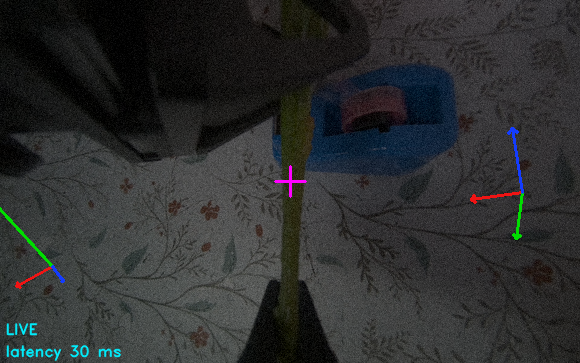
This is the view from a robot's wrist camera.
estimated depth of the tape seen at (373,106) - 0.108 m
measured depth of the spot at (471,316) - 0.139 m
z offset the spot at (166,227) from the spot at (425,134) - 0.079 m
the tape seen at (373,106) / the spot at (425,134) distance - 0.031 m
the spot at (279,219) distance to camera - 0.171 m
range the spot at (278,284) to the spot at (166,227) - 0.146 m
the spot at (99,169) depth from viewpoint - 0.208 m
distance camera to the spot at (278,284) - 0.088 m
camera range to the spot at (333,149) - 0.122 m
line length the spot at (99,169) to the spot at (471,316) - 0.340 m
